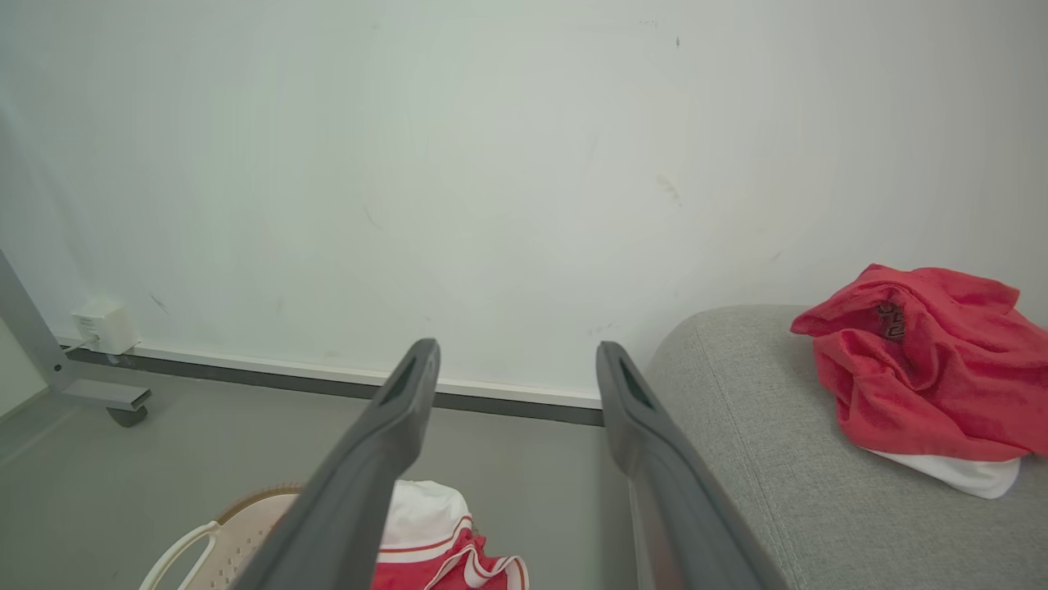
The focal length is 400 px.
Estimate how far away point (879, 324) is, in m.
0.268
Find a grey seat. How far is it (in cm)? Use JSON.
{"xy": [864, 525], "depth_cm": 21.8}
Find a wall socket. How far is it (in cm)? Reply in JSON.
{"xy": [103, 320], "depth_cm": 73.8}
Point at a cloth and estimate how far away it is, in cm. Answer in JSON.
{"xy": [929, 349], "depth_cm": 23.2}
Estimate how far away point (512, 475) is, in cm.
65.7
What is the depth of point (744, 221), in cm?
52.8
